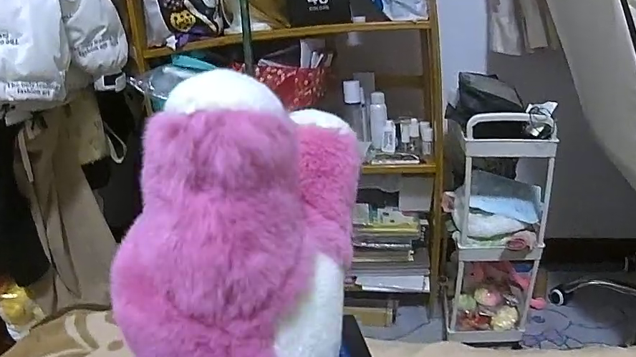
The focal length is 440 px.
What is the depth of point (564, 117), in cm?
102.1
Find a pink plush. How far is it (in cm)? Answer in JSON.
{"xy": [228, 273], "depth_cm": 8.1}
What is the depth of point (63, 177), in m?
1.05
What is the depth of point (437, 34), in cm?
80.9
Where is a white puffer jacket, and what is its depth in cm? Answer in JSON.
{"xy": [29, 27], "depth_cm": 70.9}
